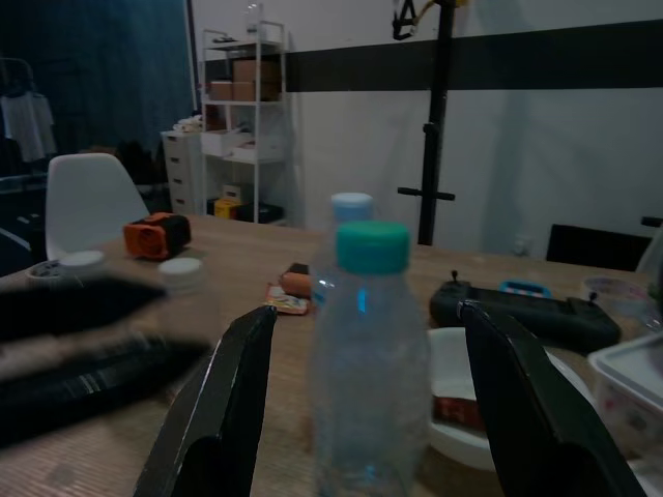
Check whether the distance from the camera to point <519, 270> is below 30 centimetres. Yes or no?
=> No.
Can you tell if point <626, 380> is closer to the camera than point <66, 288>? Yes or no?
=> No.
I'd like to know the distance between point <519, 270> and point <546, 421>. In cm, please. Reply in plain English.
=> I'd say 67.7 centimetres.
Report the depth value at point <120, 370>. In cm, please. Reply in plain English.
=> Depth: 14.3 centimetres.
Depth estimate for point <546, 421>, please. In cm, please. Reply in plain English.
=> 6.7 centimetres.
Work out how far point <74, 389> is from the camera's viewpoint. In cm, please. Reply in plain English.
=> Looks like 13.4 centimetres.
Guess how far point <116, 379> is from the lens. In cm, please. Reply in plain English.
=> 14.2 centimetres or so.
From point <74, 389>, how far is point <66, 288> (cm)? Reply in plain English.
=> approx 7.6 centimetres
